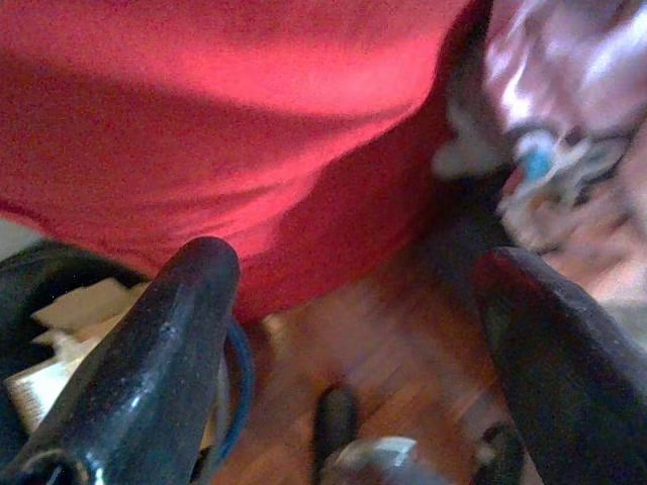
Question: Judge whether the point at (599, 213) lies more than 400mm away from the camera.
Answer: No

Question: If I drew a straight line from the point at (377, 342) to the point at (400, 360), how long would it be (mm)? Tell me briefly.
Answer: I get 47mm.

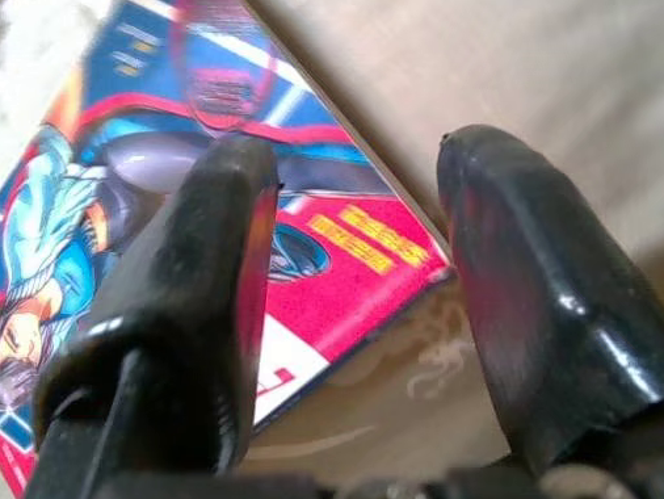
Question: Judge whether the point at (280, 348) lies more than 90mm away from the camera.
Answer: Yes

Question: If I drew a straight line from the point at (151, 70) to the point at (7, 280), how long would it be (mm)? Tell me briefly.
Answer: I get 112mm.

